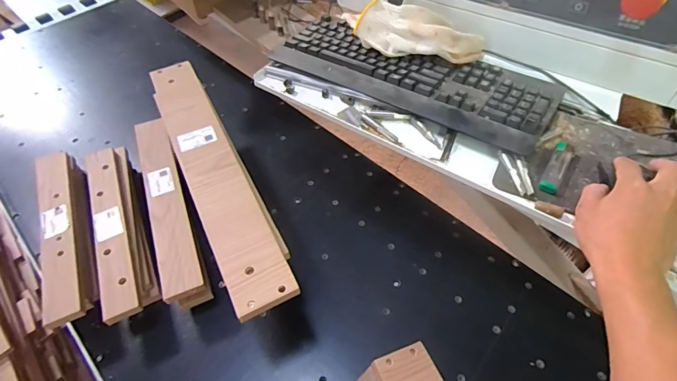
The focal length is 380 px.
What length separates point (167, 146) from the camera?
751mm

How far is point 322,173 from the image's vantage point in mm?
807

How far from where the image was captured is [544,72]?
586mm

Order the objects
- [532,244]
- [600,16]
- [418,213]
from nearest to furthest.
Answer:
[600,16] → [418,213] → [532,244]

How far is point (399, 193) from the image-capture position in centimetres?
76.3

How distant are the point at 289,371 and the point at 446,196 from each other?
61.58 inches

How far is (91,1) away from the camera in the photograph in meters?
1.311

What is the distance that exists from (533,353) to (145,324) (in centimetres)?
61.4

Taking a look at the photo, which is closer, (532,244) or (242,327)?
(242,327)

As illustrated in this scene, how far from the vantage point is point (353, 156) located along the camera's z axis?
831mm

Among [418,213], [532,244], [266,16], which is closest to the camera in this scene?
[418,213]

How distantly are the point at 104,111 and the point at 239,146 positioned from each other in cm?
44.8

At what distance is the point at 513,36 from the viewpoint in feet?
1.928

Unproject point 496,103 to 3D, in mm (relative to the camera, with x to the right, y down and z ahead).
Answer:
(224, -124, 544)

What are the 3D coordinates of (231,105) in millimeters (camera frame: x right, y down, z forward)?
(-263, -210, 945)

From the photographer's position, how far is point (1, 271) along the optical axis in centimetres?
130.3

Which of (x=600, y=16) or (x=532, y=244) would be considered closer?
(x=600, y=16)

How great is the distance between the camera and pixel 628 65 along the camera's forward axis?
52.3 cm

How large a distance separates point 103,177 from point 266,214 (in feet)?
1.298

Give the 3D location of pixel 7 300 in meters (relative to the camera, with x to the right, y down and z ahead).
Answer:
(-1.012, 0.337, 1.172)

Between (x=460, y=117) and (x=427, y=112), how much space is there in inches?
1.84

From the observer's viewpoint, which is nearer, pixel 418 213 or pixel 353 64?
pixel 353 64

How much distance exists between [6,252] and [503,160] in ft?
5.705
